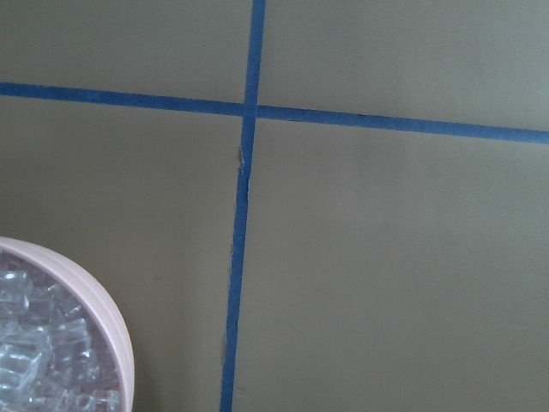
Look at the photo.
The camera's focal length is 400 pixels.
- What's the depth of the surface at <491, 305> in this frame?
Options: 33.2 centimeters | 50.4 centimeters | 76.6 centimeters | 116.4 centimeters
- 33.2 centimeters
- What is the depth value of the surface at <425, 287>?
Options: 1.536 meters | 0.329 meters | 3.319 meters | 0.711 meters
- 0.329 meters
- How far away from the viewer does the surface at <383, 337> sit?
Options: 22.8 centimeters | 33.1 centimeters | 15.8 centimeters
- 33.1 centimeters
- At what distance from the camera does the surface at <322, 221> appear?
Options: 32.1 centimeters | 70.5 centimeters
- 32.1 centimeters
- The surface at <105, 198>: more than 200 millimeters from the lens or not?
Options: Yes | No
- Yes
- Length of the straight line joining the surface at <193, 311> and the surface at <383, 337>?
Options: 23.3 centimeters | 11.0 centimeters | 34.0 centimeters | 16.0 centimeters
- 16.0 centimeters
